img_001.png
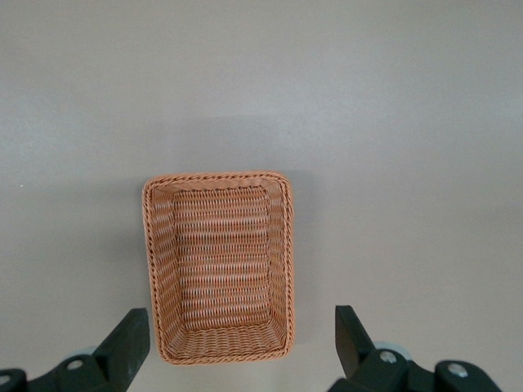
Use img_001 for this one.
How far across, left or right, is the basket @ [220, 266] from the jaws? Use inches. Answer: Left 2.6 inches.
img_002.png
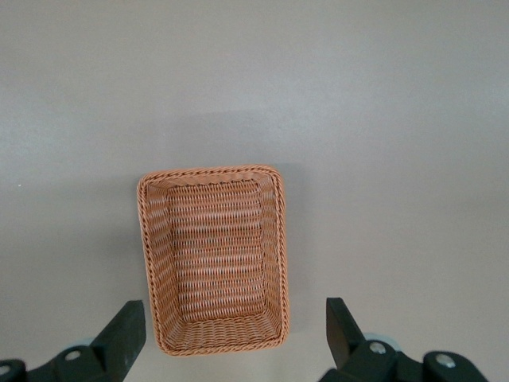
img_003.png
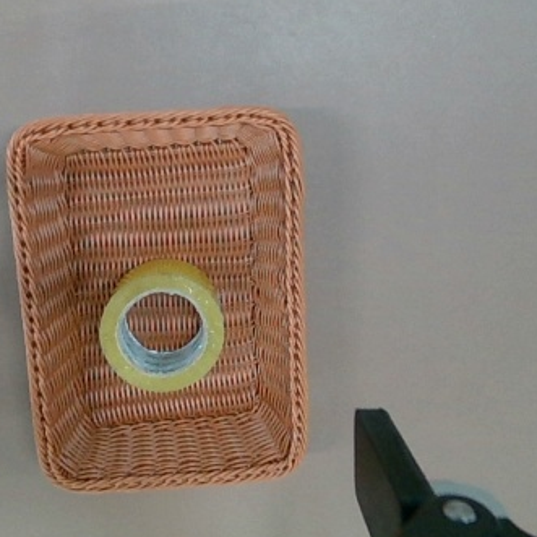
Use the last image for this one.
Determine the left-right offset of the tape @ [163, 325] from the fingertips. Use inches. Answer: Left 1.2 inches.
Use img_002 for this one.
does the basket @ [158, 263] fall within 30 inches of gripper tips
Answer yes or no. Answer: Yes.
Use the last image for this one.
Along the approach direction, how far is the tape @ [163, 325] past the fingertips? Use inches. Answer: 16.9 inches.
